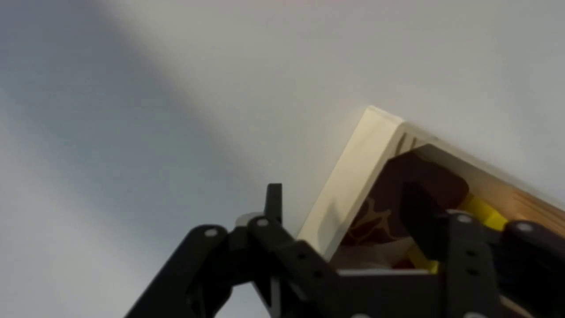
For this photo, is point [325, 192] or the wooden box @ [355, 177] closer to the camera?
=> The wooden box @ [355, 177]
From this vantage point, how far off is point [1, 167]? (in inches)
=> 8.6 in
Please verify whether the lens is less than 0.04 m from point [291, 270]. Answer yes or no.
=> No
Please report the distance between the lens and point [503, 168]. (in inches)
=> 8.8 in
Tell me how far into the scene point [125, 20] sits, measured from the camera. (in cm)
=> 19.1 cm
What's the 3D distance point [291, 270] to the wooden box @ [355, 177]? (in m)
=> 0.096 m
